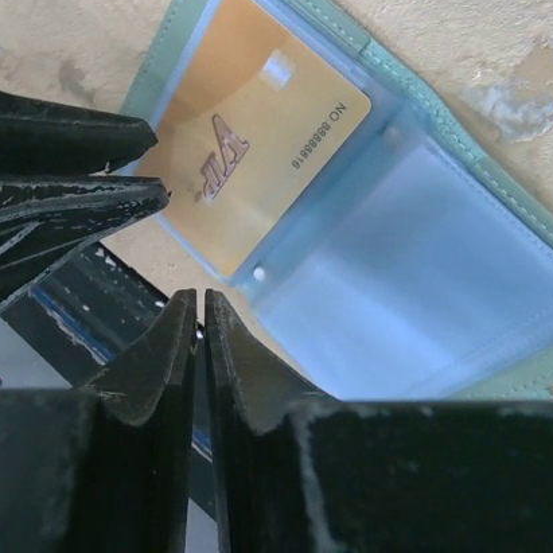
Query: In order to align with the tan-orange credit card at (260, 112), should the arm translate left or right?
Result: Right
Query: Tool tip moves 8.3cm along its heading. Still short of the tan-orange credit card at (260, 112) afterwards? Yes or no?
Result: No
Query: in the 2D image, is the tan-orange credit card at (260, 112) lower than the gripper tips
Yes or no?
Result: No
